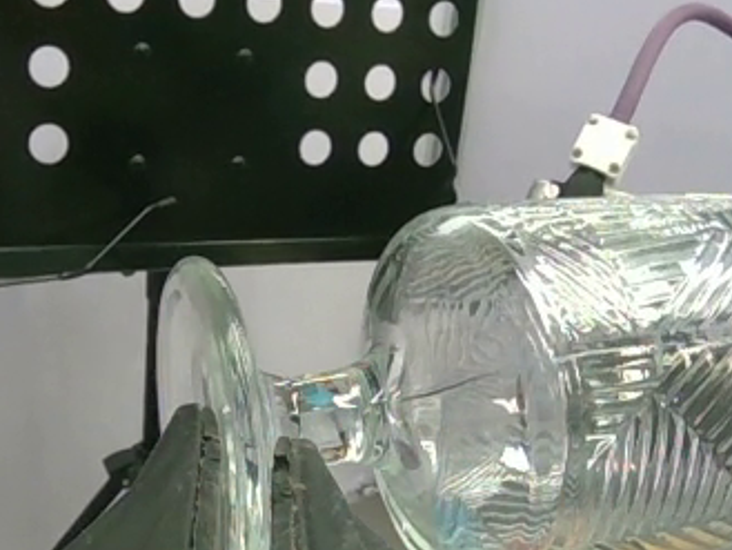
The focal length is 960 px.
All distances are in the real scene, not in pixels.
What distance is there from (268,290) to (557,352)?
87.8cm

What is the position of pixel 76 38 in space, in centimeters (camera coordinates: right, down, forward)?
(-16.3, -13.2, 53.6)

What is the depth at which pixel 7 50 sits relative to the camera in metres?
0.519

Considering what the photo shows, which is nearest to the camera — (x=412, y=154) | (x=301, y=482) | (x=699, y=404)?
(x=301, y=482)

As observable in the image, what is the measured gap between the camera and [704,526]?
0.486 ft

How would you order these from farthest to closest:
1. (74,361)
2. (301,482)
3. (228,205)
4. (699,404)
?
(74,361)
(228,205)
(699,404)
(301,482)

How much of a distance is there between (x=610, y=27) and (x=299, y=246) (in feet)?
1.583

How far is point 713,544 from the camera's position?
15.2cm

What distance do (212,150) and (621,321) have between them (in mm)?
478

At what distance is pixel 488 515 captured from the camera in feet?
0.463

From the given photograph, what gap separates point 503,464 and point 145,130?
1.539 ft

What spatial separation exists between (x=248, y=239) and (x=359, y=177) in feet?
0.290

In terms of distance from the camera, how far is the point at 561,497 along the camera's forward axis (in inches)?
5.36

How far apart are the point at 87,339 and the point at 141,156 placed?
0.342 metres

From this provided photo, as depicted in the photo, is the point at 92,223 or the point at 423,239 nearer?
the point at 423,239

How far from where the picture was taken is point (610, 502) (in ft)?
0.455

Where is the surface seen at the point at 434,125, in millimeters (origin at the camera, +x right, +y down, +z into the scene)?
(45, -100, 669)

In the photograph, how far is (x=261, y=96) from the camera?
1.973 ft

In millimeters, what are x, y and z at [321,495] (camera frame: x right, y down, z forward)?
(-5, 26, 111)

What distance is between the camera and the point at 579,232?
150mm

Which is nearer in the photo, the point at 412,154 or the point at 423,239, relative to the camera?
the point at 423,239

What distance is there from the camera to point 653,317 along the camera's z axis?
14.2cm

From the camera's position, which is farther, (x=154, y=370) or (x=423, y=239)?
(x=154, y=370)
